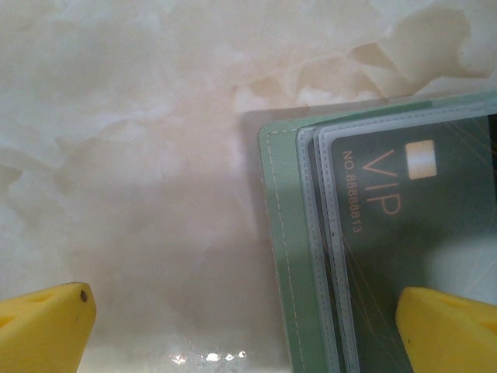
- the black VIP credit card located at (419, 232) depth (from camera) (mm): 93
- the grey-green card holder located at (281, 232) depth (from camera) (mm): 95
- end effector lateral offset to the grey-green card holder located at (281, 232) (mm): right 11
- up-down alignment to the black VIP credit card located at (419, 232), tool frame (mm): up 19
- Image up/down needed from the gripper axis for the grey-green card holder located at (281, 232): up
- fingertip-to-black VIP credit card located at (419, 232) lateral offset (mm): right 53
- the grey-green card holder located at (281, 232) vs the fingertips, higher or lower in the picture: higher
